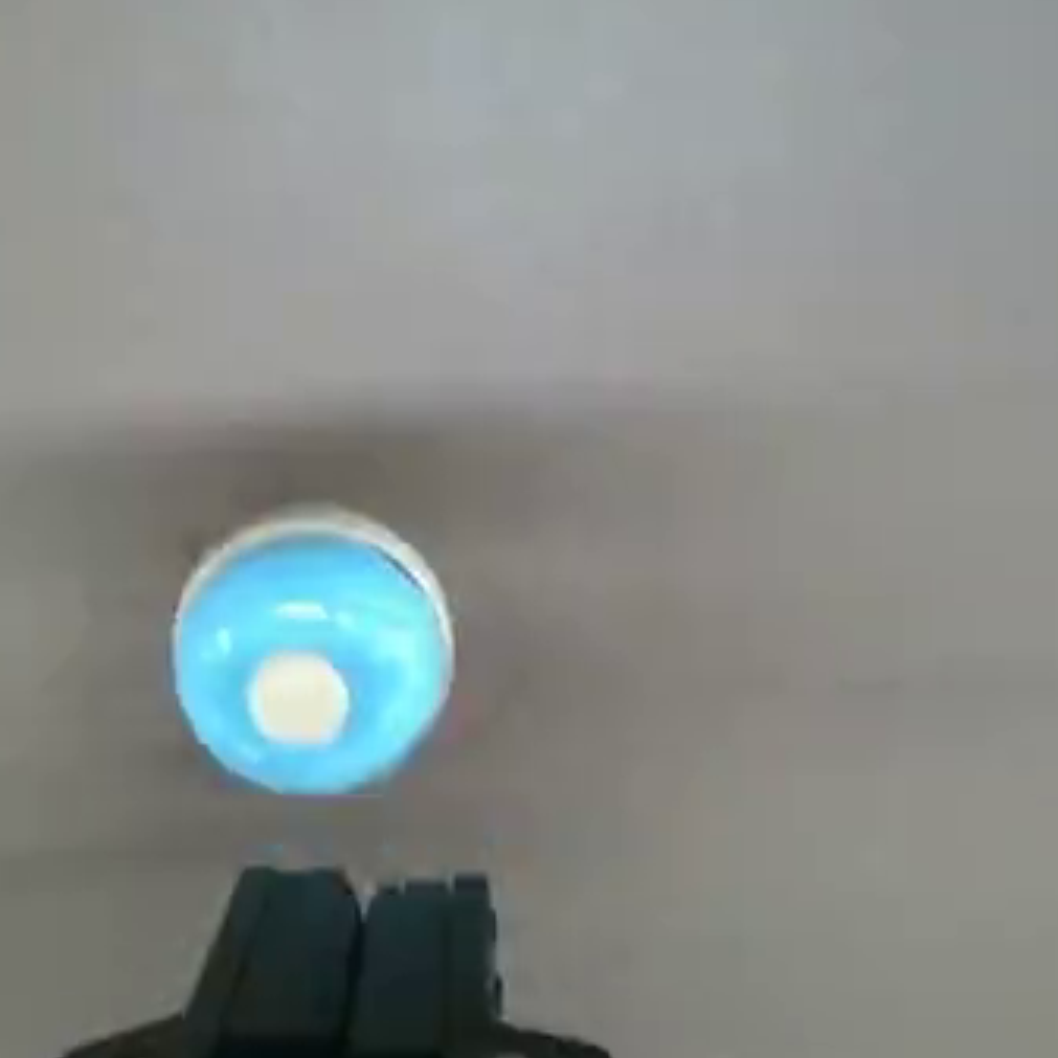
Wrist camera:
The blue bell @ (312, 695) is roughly 6.0 cm across.
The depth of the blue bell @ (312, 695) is 24.9 cm.
